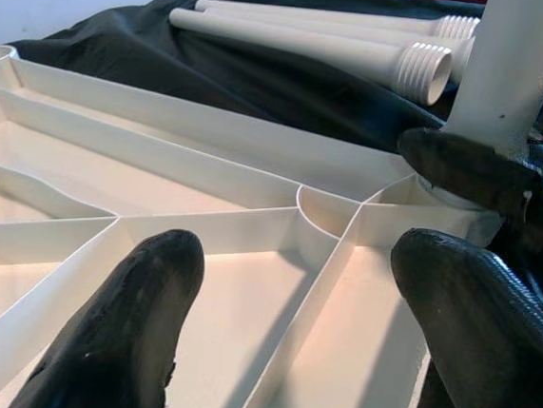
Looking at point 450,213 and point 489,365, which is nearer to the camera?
point 489,365

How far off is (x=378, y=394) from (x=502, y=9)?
0.161m

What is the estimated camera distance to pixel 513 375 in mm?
61

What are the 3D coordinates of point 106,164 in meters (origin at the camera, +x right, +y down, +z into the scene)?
(-0.119, -0.029, 0.275)

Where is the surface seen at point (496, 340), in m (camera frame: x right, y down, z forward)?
(0.038, 0.023, 0.064)

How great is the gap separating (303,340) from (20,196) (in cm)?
20.4

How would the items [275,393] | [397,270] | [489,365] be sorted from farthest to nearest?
1. [275,393]
2. [397,270]
3. [489,365]

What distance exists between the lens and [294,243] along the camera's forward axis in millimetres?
201

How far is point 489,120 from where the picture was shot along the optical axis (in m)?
0.178

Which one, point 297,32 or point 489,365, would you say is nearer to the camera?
point 489,365

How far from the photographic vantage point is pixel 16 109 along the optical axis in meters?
0.320

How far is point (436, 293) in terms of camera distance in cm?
8.3

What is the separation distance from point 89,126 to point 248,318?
193 millimetres

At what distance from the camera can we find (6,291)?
0.197m

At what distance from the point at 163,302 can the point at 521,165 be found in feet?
0.554

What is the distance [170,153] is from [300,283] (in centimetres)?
12.3

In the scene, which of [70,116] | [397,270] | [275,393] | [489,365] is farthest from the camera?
[70,116]

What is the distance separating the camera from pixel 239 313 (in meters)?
0.180

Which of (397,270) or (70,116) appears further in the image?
(70,116)

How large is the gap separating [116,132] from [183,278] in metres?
0.211

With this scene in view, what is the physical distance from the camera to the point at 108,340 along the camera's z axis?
0.059 meters

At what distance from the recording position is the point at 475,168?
0.178m

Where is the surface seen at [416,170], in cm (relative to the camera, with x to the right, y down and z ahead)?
(7.6, -1.7, 20.1)
